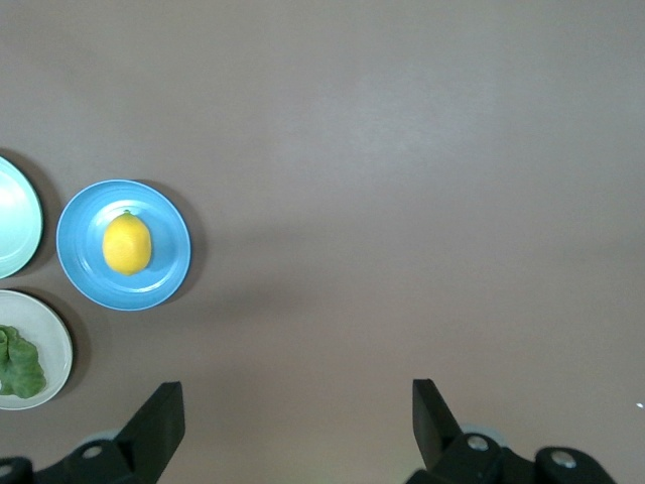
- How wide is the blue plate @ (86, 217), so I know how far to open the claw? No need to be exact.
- roughly 195 mm
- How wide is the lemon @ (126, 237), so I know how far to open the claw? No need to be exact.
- roughly 72 mm
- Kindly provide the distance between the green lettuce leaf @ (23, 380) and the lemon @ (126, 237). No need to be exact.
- roughly 319 mm
